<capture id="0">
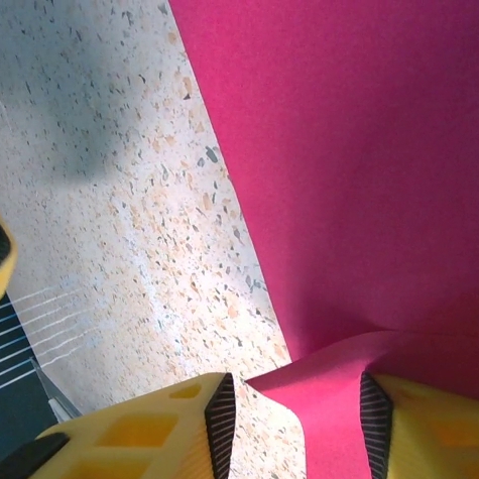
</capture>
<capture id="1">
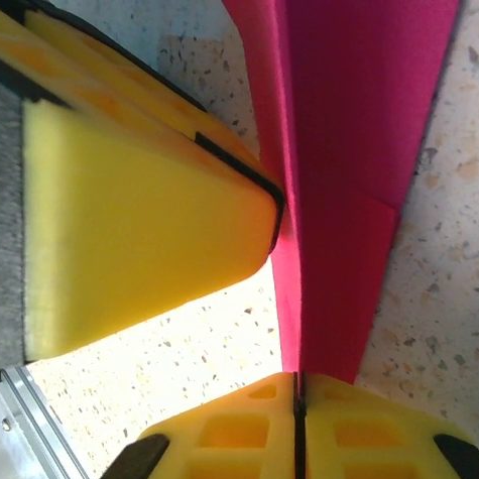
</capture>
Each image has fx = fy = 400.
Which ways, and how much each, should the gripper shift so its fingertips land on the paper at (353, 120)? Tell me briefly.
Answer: Move the gripper 0.4 inches right, 2.4 inches up and 0.5 inches forward.
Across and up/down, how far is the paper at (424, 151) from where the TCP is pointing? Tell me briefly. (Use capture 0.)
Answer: About 0.8 inches right and 2.3 inches up.
